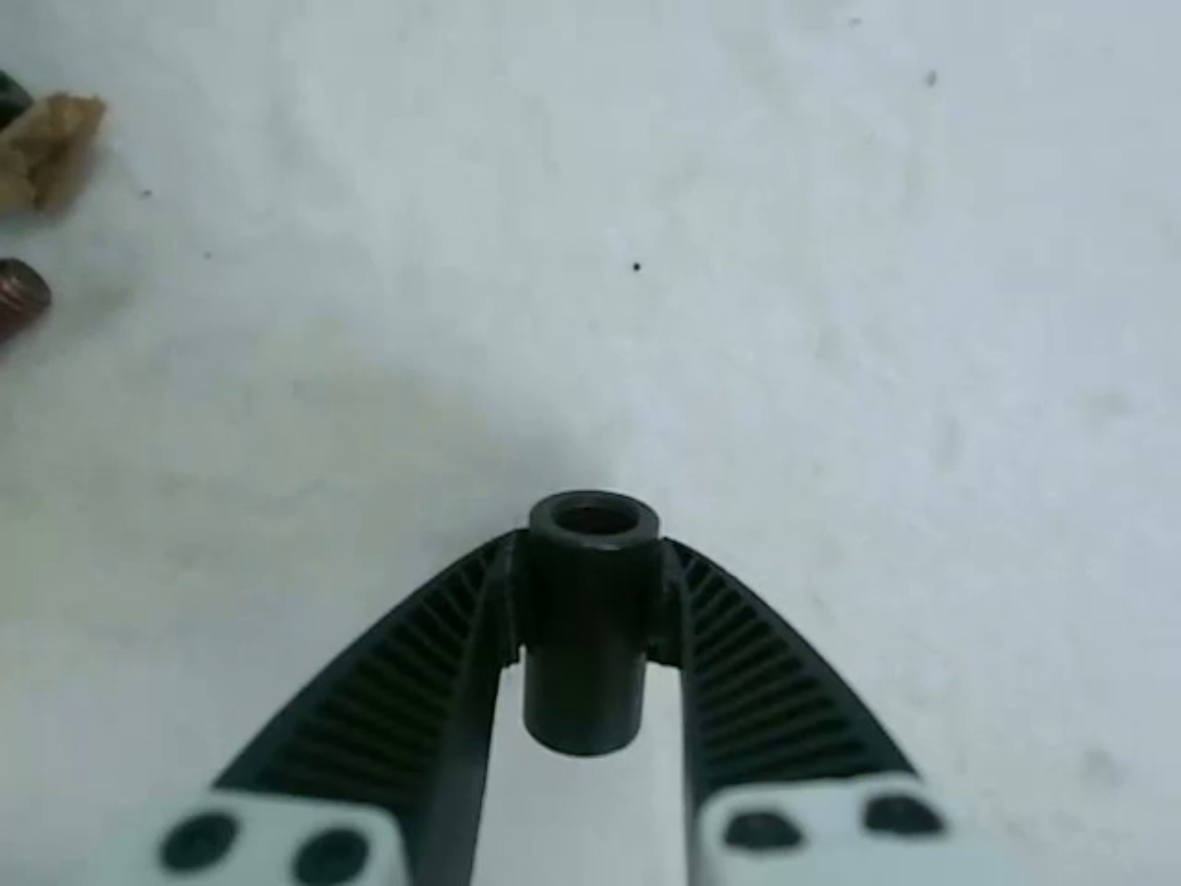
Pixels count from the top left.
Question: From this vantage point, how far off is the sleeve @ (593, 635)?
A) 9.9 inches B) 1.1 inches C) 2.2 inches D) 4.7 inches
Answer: D)

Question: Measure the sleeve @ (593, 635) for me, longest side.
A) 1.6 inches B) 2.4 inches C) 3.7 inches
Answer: A)

